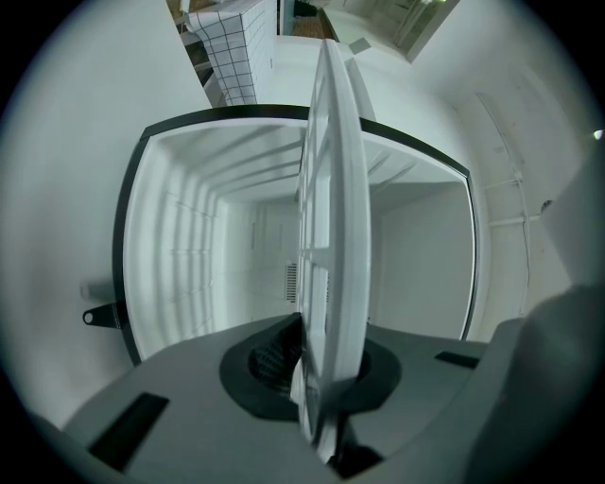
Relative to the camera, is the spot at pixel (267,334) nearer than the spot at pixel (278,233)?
yes

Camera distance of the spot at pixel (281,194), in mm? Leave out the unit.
235

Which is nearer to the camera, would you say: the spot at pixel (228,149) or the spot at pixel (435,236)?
spot at pixel (228,149)

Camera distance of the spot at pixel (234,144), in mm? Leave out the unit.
129

